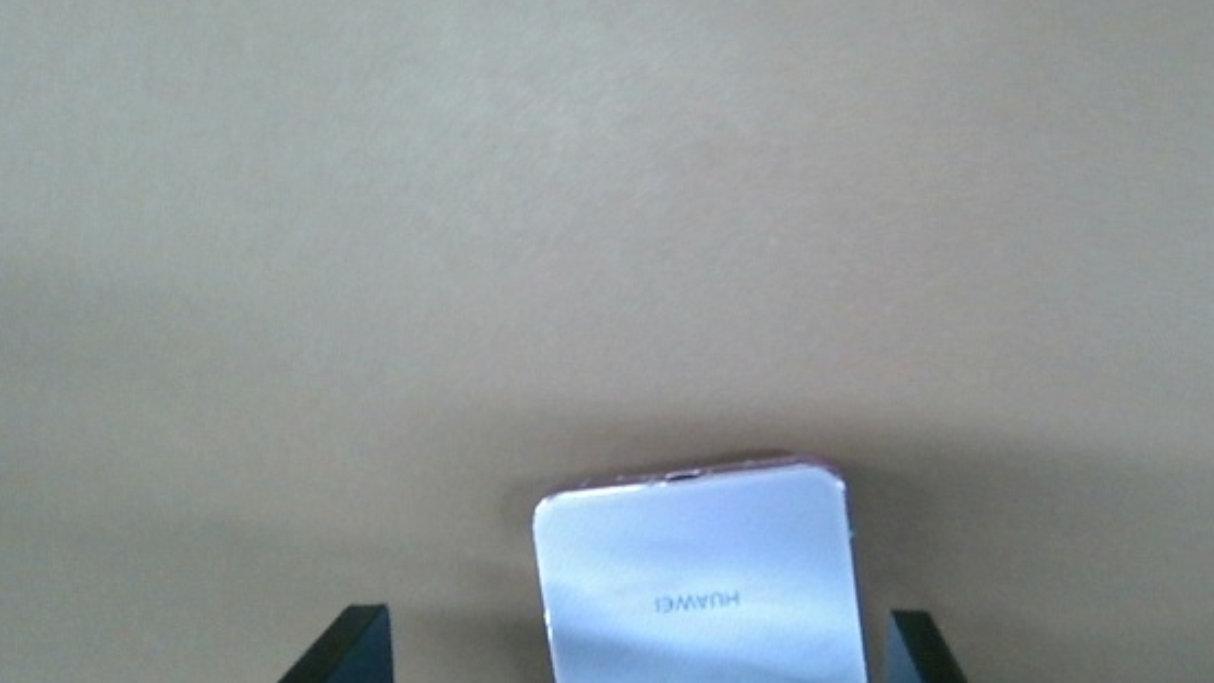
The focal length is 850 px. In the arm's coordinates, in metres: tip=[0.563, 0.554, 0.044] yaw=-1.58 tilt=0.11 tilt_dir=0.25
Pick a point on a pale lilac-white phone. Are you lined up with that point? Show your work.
Pale lilac-white phone: at (708, 673)
Spot straight below the gripper: (653, 599)
Offset right in the picture ≈ 0.011 m
Offset up in the picture ≈ -0.017 m
Picture right, in the arm's axes = (cos(yaw), sin(yaw)) = (cos(-1.58), sin(-1.58)) = (-0.009, -1.000)
Picture up, in the arm's axes = (-sin(yaw), cos(yaw)) = (1.000, -0.009)
Move = offset right · picture right + offset up · picture up = 0.011 · (-0.009, -1.000) + (-0.017) · (1.000, -0.009) = (-0.017, -0.011) m
New position = tip + move = (0.563, 0.554) + (-0.017, -0.011) = (0.546, 0.543) m
Distance to move = √((-0.017)² + (-0.011)²) = 0.02025 m
Lined up (within 0.02 m)? 0.02025 ≥ 0.02, so no
